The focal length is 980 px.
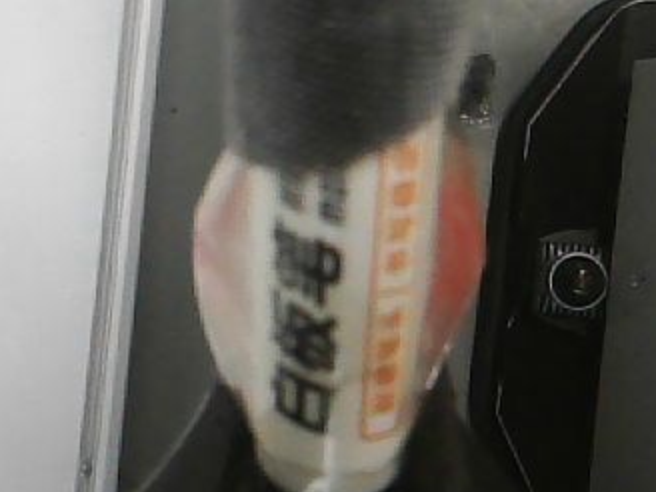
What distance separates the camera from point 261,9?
7.0cm

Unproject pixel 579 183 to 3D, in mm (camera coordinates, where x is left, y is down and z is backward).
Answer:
(-231, -58, -901)

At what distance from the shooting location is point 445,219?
3.52 inches

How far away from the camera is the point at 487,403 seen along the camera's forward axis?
987 mm

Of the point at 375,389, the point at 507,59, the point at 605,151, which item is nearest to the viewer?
the point at 375,389

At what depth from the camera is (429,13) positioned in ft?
0.233

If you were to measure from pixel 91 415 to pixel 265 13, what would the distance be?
12.21 inches

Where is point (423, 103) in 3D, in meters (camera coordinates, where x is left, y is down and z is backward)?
(-0.007, -0.011, -0.076)

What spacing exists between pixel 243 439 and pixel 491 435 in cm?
90.9

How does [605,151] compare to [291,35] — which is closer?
[291,35]

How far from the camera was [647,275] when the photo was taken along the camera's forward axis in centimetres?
77.4

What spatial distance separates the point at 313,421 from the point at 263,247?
18 mm

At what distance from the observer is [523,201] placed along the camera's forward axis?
0.937 metres

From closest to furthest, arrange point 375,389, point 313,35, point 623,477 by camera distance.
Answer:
point 313,35
point 375,389
point 623,477

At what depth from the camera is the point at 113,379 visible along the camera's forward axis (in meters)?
0.363

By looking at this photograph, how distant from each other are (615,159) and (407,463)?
82.4cm

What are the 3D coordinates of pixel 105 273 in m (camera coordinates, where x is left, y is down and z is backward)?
(0.081, 0.010, -0.358)

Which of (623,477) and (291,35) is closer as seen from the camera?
(291,35)

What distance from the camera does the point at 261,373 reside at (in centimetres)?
9.4

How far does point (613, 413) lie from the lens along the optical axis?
31.96 inches

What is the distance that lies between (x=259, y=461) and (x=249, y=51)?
0.045 metres

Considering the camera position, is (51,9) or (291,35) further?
(51,9)
